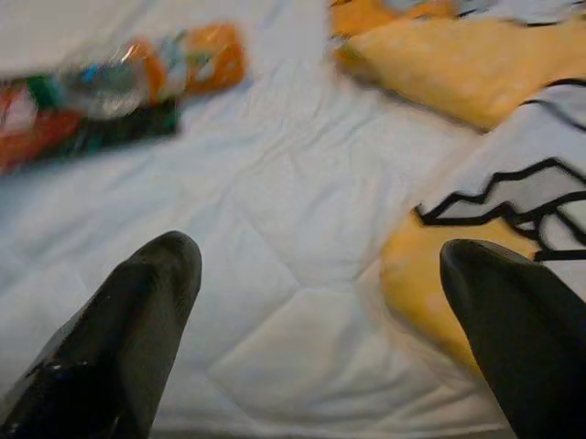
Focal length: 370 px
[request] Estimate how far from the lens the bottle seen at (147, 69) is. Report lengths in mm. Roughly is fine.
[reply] Around 321 mm
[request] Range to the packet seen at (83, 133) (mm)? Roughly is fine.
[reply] Around 320 mm
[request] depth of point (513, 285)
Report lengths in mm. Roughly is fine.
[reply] Around 73 mm
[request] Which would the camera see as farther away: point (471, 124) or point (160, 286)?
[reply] Point (471, 124)
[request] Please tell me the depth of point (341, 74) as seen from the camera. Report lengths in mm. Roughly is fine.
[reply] Around 366 mm
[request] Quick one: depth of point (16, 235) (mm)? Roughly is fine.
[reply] Around 268 mm
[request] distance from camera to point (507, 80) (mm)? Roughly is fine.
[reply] Around 290 mm
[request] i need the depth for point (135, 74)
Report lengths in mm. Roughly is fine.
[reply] Around 323 mm
